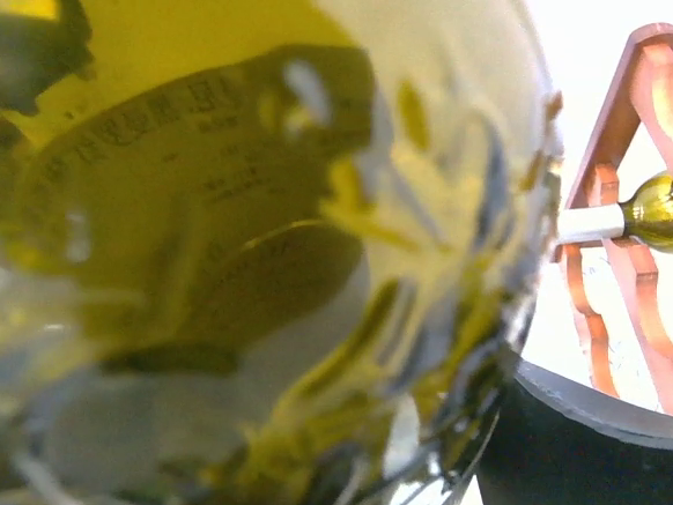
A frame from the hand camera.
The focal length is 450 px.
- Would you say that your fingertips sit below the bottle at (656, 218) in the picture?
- yes
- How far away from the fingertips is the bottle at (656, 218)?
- 338 mm
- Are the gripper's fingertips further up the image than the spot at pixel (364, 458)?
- yes
